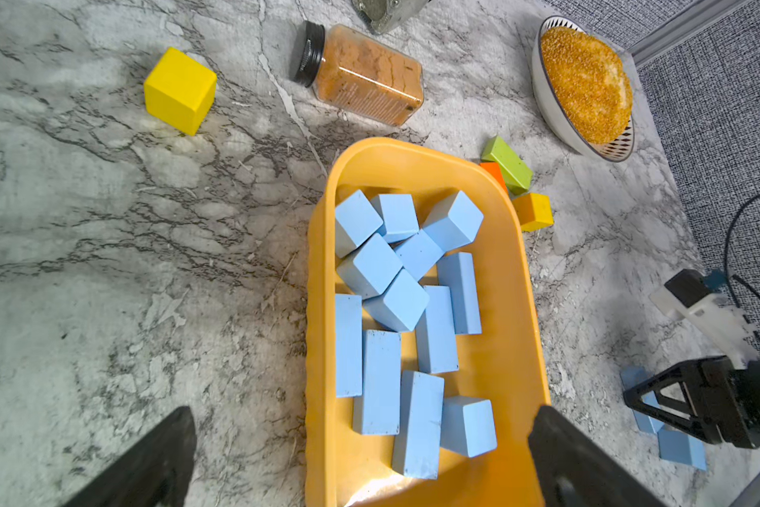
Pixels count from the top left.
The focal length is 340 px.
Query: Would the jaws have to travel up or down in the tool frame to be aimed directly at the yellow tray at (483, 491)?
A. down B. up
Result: A.
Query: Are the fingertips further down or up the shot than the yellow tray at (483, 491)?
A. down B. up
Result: B.
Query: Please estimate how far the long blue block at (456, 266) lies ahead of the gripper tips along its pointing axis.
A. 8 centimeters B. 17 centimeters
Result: B.
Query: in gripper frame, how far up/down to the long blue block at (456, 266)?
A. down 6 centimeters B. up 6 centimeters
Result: A.
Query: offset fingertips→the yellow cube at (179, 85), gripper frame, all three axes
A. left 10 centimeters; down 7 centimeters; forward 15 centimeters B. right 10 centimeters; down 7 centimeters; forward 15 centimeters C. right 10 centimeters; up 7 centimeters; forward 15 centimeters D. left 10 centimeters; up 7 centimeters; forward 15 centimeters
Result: D.
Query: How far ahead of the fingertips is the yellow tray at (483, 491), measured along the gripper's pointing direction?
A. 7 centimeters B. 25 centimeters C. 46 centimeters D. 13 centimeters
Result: A.
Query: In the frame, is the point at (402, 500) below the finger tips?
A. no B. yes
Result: B.
